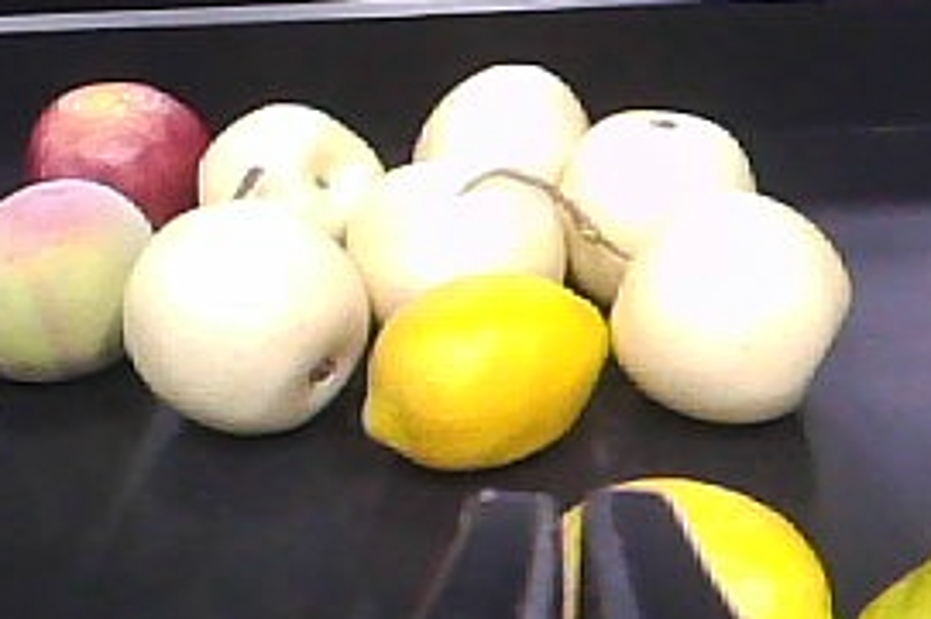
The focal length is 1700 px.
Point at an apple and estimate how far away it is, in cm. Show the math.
Pixel: (245, 318)
Edges: (160, 231), (330, 401)
Apparent span = sqrt((330 - 160)^2 + (401 - 231)^2) = 240 px
True span: about 8.6 cm
Distance = focal length * true span / apparent span = 1700 * 8.6 / 240 = 60.9 cm
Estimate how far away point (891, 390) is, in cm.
62.7
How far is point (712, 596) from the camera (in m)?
0.098
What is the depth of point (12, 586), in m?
0.551
